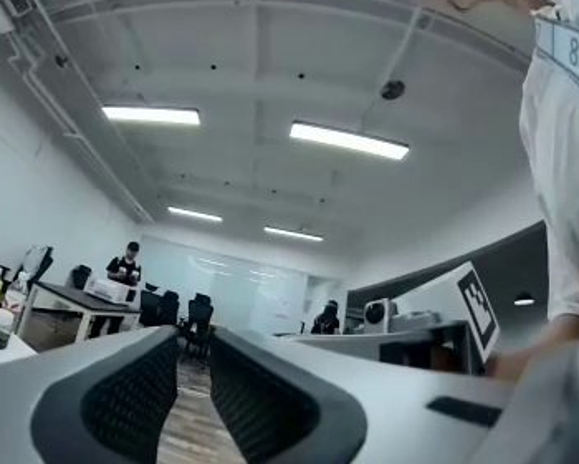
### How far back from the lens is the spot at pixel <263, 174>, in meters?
4.806 m.

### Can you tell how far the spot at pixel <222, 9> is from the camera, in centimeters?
182.5 cm.

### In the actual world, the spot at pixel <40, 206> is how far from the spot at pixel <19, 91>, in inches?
66.4 in.

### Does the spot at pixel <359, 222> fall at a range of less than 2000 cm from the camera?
Yep.

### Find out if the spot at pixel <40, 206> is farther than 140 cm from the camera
Yep.

